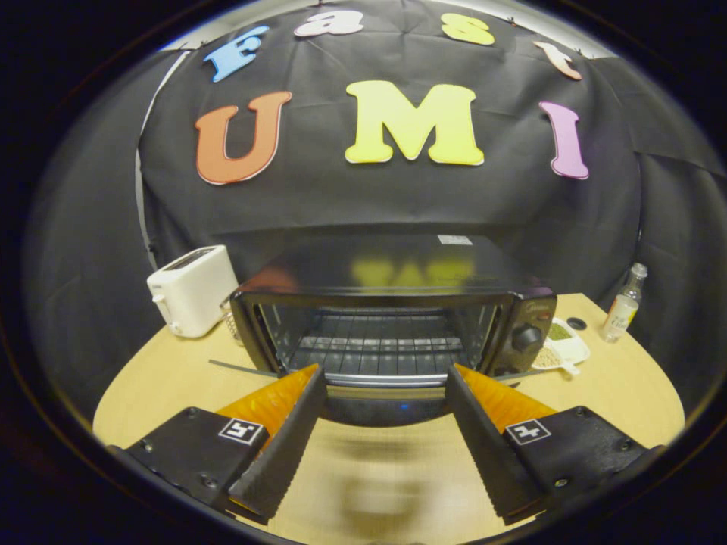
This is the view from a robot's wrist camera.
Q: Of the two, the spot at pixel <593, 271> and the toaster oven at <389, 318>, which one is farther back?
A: spot at pixel <593, 271>
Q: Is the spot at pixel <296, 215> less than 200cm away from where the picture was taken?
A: Yes
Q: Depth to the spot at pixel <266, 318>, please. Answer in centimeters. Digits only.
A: 26.2
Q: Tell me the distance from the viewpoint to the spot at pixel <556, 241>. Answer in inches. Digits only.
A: 22.5
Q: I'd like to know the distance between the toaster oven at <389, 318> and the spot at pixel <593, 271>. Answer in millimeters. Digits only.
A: 795
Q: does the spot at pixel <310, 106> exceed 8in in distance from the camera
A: Yes
